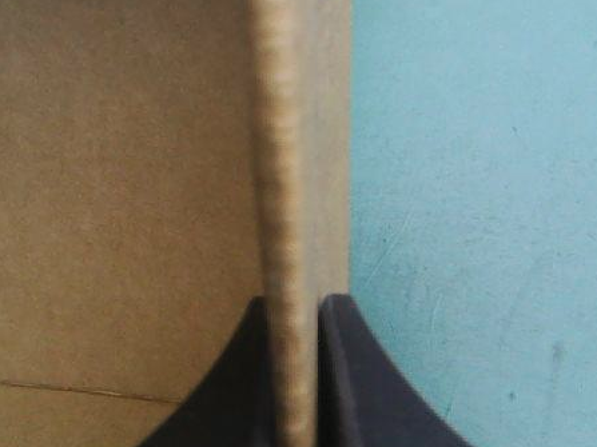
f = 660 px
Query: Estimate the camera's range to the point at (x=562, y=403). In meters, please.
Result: 0.394
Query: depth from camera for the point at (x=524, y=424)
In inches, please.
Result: 15.5
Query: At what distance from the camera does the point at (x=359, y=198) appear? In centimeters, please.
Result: 45.2
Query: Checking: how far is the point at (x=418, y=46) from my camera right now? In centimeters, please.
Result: 48.6
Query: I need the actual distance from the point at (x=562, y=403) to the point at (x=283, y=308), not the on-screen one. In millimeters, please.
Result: 352
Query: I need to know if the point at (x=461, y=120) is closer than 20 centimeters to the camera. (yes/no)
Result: no
